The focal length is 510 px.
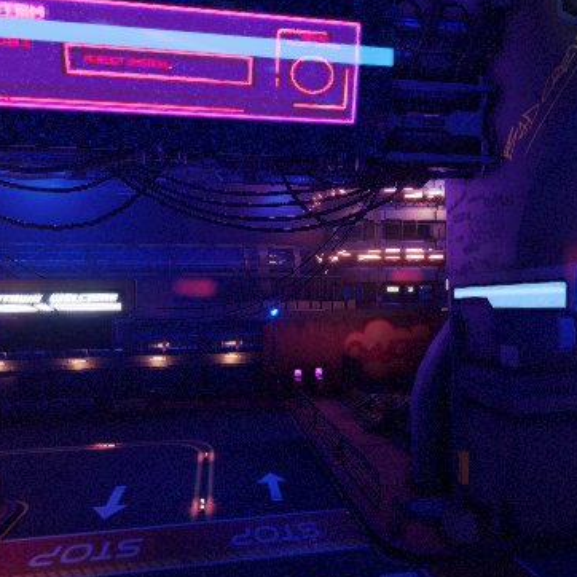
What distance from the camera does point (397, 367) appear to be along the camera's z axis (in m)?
37.7

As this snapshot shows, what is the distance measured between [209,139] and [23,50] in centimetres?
481

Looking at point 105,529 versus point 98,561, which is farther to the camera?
point 105,529

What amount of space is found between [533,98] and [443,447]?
38.1 ft

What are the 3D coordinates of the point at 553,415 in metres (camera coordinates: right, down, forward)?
(7.47, 3.53, 13.93)

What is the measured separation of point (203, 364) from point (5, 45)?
26.0 m

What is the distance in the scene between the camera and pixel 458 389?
46.0ft

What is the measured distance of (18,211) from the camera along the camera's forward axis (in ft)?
151

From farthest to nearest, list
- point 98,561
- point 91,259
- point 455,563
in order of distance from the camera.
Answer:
point 91,259
point 98,561
point 455,563

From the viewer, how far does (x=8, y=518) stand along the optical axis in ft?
54.4

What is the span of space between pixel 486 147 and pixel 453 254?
4.51m

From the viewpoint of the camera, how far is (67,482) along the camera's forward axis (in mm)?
20340

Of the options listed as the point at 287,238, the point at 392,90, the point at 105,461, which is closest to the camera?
the point at 392,90

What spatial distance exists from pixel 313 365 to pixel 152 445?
47.7 ft

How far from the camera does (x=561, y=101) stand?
1235cm

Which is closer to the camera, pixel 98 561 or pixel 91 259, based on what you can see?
pixel 98 561

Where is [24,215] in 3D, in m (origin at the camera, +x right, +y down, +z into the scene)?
(-22.96, -6.42, 46.02)

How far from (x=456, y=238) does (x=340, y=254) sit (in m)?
20.2

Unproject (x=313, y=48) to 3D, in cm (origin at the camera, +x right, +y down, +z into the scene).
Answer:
(70, -640, 1346)

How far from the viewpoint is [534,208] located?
553 inches

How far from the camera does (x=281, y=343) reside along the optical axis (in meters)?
36.6

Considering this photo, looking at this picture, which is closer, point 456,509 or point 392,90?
point 456,509

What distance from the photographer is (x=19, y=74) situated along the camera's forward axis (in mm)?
12811
